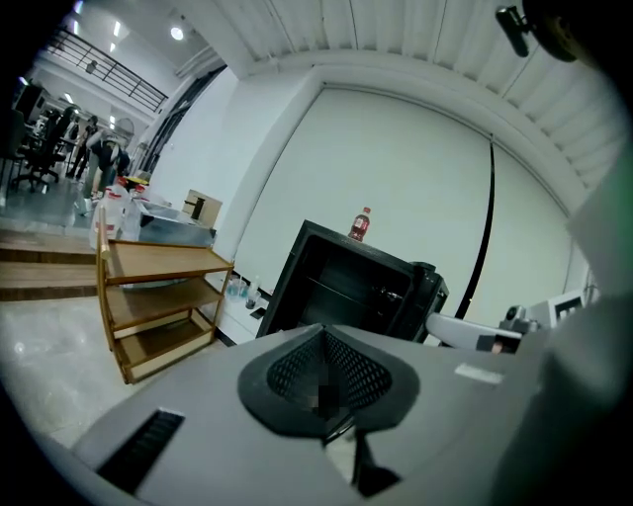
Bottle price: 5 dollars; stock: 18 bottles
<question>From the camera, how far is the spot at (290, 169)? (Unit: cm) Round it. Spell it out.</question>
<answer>one hundred seven centimetres</answer>
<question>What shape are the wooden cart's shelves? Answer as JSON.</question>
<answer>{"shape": "rectangular"}</answer>
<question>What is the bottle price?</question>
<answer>5 dollars</answer>
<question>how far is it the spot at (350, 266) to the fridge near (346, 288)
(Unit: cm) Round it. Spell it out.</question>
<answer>ten centimetres</answer>
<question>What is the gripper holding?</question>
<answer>Nothing</answer>
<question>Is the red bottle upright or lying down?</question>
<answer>Upright</answer>
